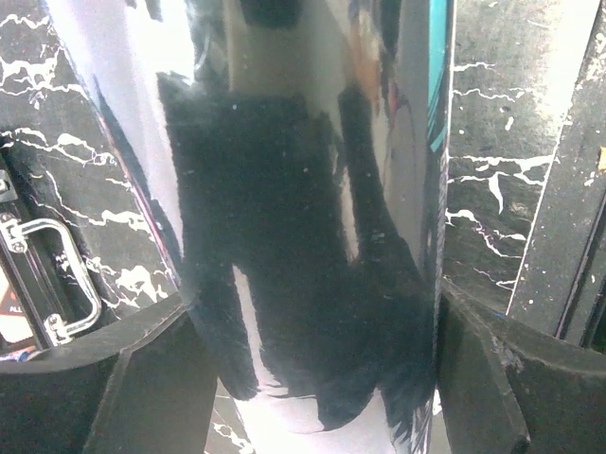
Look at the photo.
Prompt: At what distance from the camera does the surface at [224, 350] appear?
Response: 94 mm

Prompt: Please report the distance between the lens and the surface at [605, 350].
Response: 225 mm

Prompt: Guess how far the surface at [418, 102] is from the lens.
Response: 67 mm

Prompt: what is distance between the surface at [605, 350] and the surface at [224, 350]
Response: 239 mm

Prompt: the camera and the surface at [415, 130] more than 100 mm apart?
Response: no

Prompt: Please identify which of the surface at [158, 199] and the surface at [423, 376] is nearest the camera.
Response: the surface at [158, 199]

